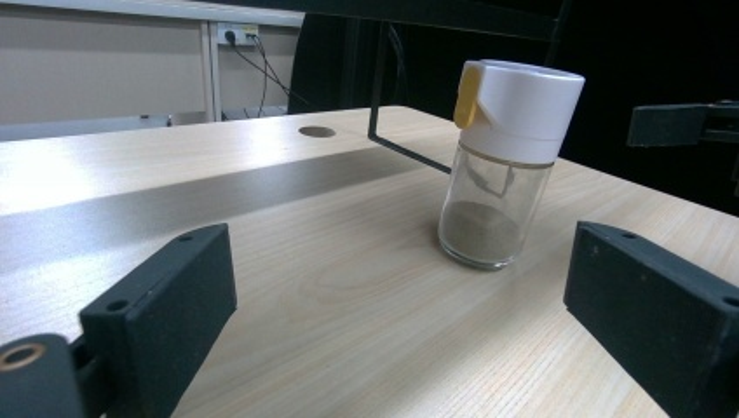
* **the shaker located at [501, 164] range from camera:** 0.210 metres
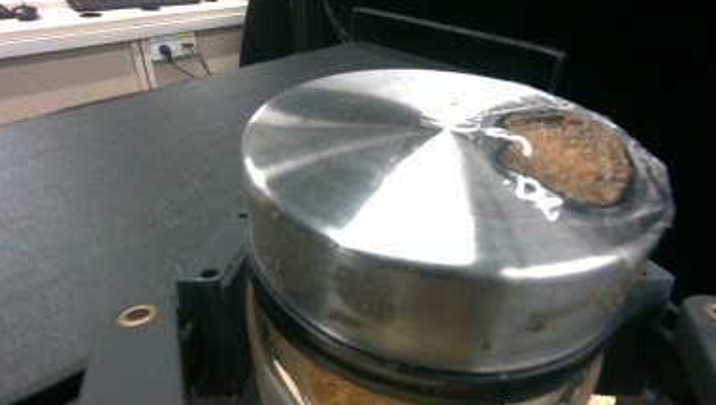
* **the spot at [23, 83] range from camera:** 1.257 metres
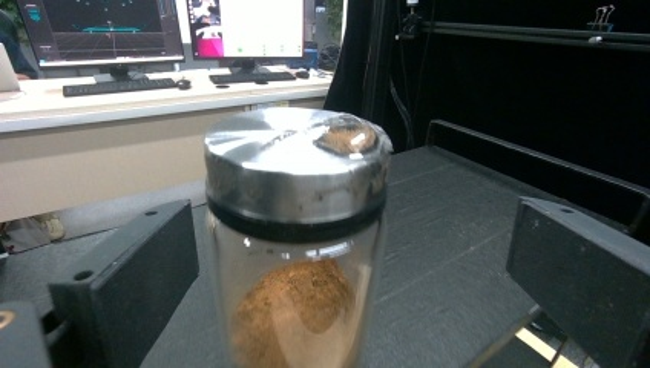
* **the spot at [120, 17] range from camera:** 1.550 metres
